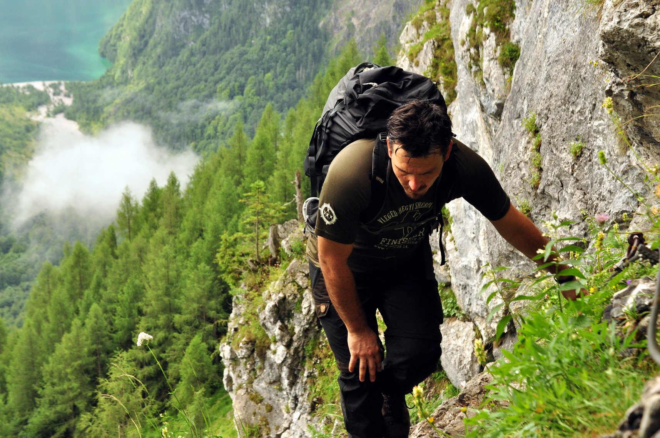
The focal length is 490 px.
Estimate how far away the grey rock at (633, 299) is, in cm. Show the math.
Opposite edges: (604, 310), (653, 298)
Physical size ≈ 21.5 cm
Size in the image = √((653 - 604)² + (310 - 298)²) = 50 px
Distance from the camera = focal length × physical size / size in the image = 490 × 21.5 / 50 = 210.7 cm
